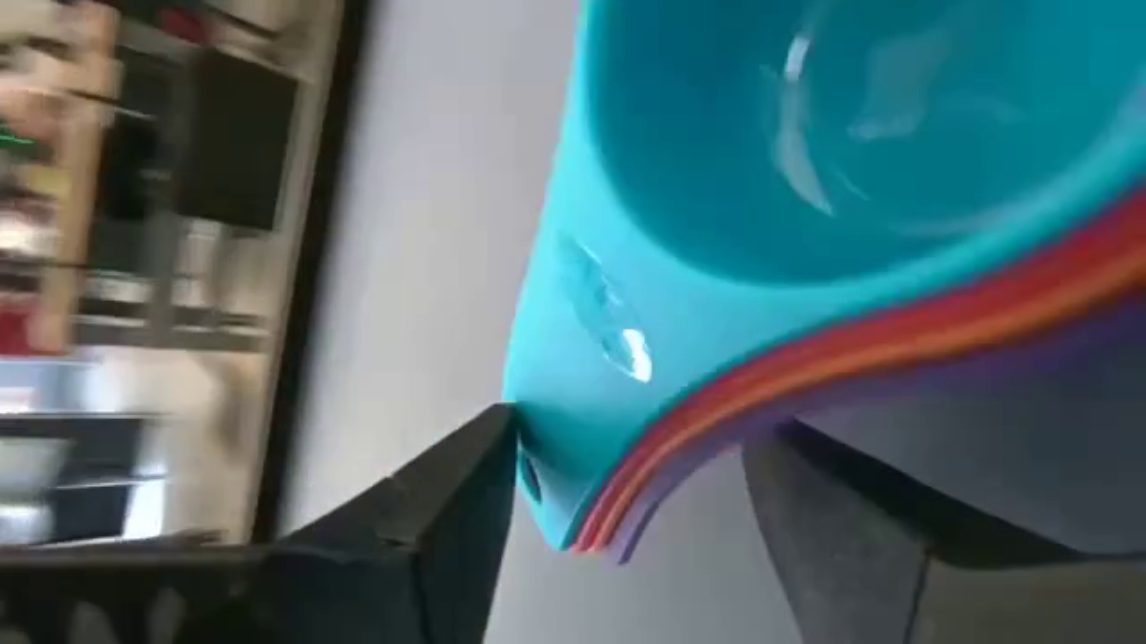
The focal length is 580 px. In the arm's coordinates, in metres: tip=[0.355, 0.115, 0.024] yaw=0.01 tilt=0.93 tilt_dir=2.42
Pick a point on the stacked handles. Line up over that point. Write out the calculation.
Stacked handles: pixel (591, 510)
Where the gripper would land: (632, 428)
Offset right in the picture ≈ 0.003 m
Offset up in the picture ≈ -0.014 m
Picture right, in the arm's axes = (cos(yaw), sin(yaw)) = (cos(0.01), sin(0.01)) = (1.000, 0.010)
Picture up, in the arm's axes = (-sin(yaw), cos(yaw)) = (-0.010, 1.000)
Move = offset right × picture right + offset up × picture up = 0.003 × (1.000, 0.010) + (-0.014) × (-0.010, 1.000) = (0.003, -0.014) m
New position = tip + move = (0.355, 0.115) + (0.003, -0.014) = (0.358, 0.101) m
Length of the move = √(0.003² + (-0.014)²) = 0.014 m
Lined up to begin with (within 0.02 m)? 0.014 < 0.02, so yes
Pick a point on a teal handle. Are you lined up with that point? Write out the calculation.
Teal handle: pixel (538, 469)
Where the gripper would land: (632, 428)
Offset right in the picture ≈ -0.008 m
Offset up in the picture ≈ -0.008 m
Picture right, in the arm's axes = (cos(yaw), sin(yaw)) = (cos(0.01), sin(0.01)) = (1.000, 0.010)
Picture up, in the arm's axes = (-sin(yaw), cos(yaw)) = (-0.010, 1.000)
Move = offset right × picture right + offset up × picture up = -0.008 × (1.000, 0.010) + (-0.008) × (-0.010, 1.000) = (-0.008, -0.008) m
New position = tip + move = (0.355, 0.115) + (-0.008, -0.008) = (0.347, 0.107) m
Length of the move = √((-0.008)² + (-0.008)²) = 0.011 m
Lined up (within 0.02 m)? 0.011 < 0.02, so yes
